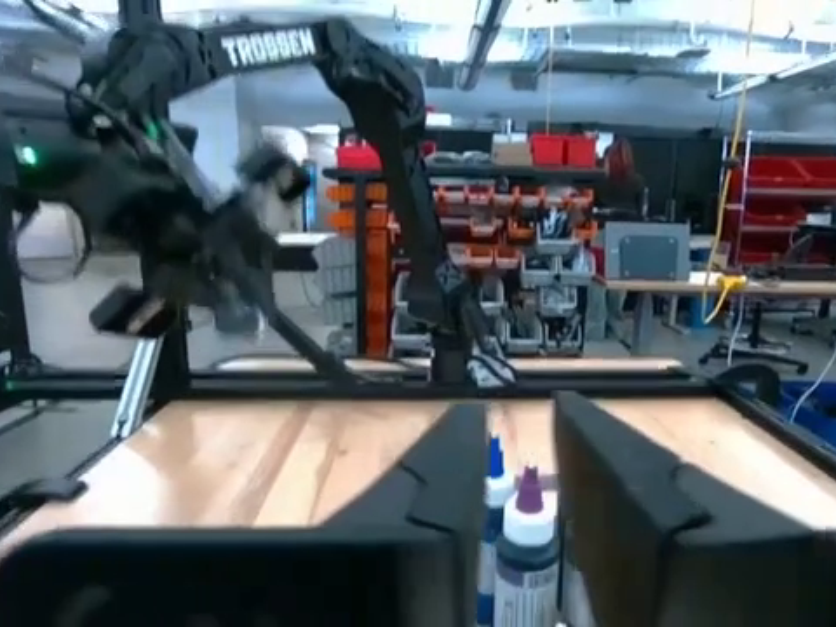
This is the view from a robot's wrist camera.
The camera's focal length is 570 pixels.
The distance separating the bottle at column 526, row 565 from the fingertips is 8.6 inches.
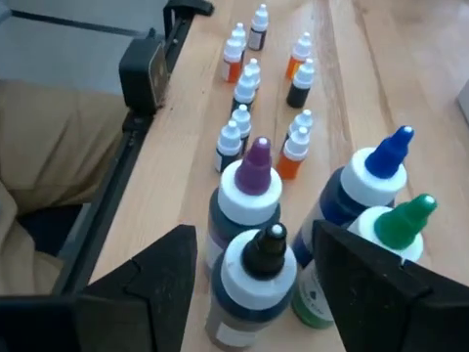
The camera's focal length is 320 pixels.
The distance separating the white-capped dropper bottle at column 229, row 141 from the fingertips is 5.3 inches.
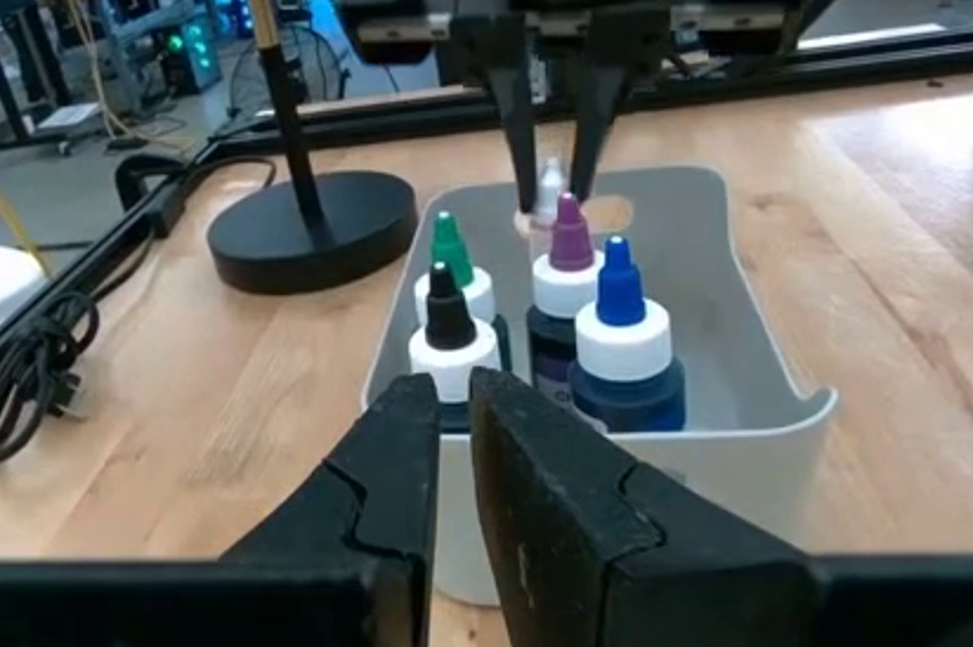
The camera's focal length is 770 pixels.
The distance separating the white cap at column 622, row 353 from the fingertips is 5.0 inches.
